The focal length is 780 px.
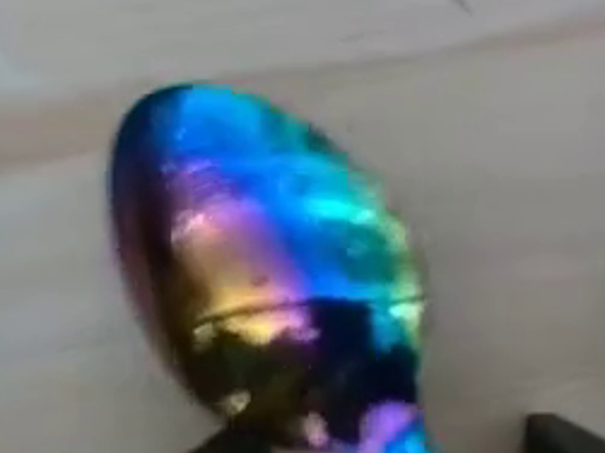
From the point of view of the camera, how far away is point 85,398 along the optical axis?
0.337ft

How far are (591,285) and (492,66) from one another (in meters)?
0.03

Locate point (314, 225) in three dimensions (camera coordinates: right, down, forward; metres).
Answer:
(0.001, 0.000, 0.090)

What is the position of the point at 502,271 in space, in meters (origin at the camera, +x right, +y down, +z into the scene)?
(0.027, 0.006, 0.105)

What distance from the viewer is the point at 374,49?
0.11 m

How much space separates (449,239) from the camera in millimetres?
105

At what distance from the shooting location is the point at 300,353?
88 mm

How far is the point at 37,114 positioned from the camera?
0.10 meters

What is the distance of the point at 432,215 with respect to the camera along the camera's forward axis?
0.345 ft

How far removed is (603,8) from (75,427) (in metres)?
0.09

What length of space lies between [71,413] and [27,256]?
2.2 centimetres

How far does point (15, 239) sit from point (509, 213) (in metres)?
0.07

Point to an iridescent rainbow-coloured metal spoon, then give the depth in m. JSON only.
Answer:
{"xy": [268, 297], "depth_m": 0.088}

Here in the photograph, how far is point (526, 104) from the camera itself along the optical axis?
106 mm

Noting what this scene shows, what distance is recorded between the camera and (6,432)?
102mm
